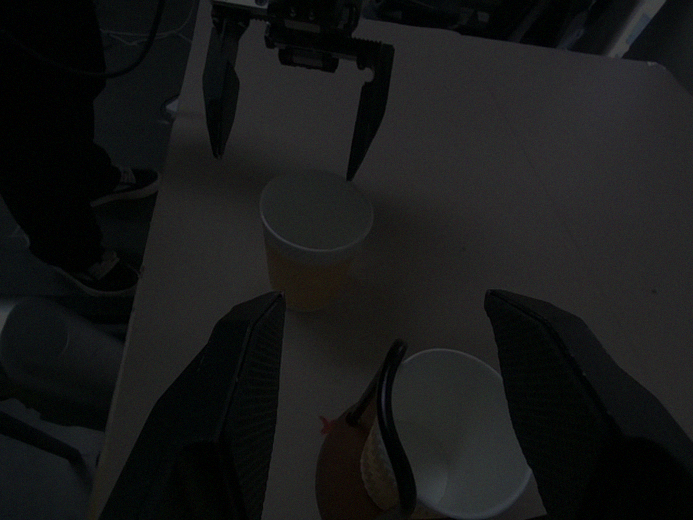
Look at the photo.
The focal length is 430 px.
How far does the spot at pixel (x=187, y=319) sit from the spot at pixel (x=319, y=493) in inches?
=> 5.7
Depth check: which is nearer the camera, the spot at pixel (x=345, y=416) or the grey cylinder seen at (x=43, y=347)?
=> spot at pixel (x=345, y=416)
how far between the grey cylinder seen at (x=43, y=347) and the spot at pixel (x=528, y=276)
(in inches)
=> 17.0
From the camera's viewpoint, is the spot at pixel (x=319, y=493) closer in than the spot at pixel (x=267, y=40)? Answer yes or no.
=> Yes.
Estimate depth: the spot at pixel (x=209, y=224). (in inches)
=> 13.5
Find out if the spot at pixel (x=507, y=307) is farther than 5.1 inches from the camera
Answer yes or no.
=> No.
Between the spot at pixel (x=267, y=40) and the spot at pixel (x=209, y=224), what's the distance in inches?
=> 5.9
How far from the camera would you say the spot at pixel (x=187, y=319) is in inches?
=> 11.5
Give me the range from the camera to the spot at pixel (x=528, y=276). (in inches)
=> 15.1
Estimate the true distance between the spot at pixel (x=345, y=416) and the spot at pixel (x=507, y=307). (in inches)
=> 6.5
